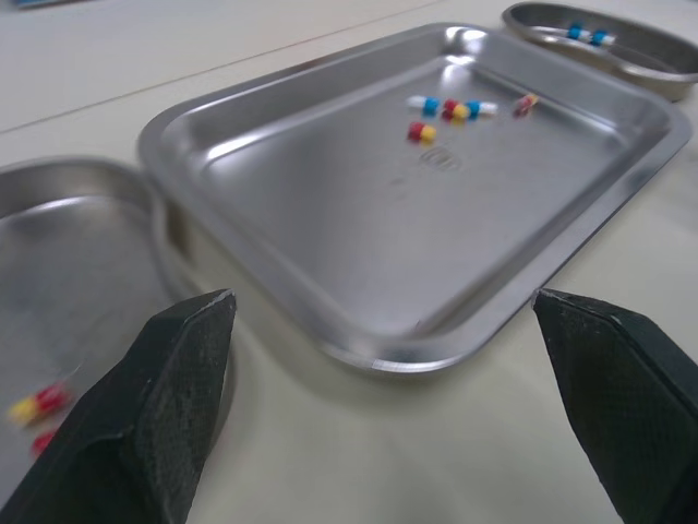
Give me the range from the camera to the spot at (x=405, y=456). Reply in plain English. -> 13.8 centimeters, roughly.
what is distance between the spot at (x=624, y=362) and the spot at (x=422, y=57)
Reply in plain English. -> Just about 33.4 centimeters.
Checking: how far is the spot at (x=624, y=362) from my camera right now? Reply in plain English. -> Roughly 7.0 centimeters.
